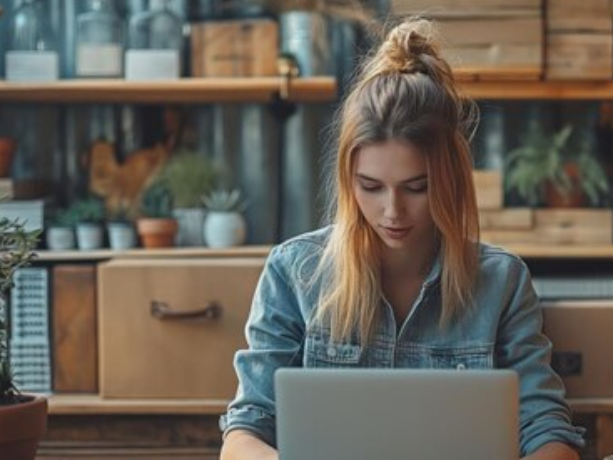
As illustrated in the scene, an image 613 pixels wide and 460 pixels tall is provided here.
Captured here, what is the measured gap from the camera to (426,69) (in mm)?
2413

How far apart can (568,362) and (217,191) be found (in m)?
1.04

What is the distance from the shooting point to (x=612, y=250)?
12.1 feet

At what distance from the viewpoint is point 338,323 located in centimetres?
241

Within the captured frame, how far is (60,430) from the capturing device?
3.63m

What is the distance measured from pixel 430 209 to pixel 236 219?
5.18 feet

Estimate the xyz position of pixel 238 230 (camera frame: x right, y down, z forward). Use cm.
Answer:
(-17, 0, 387)

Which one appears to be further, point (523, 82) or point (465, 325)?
point (523, 82)

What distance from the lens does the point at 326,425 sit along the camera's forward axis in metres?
1.78

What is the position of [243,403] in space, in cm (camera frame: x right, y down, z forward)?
(-10, 27, 238)

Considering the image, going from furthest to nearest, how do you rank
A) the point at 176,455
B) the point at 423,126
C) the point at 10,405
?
the point at 176,455, the point at 423,126, the point at 10,405

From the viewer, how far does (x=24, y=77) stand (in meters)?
3.81

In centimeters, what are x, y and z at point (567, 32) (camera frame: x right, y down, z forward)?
(63, -48, 366)

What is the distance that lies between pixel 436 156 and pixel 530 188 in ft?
5.13

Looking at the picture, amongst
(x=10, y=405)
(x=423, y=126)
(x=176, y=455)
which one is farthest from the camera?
(x=176, y=455)

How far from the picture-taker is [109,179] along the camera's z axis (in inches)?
159

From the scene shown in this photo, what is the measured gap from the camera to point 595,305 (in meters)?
3.58

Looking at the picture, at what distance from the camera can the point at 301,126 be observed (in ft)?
13.3

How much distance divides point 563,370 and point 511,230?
379 millimetres

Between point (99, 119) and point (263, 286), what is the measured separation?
1685mm

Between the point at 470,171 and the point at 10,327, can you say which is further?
the point at 10,327

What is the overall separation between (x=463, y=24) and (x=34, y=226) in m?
1.16

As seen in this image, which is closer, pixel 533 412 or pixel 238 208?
pixel 533 412
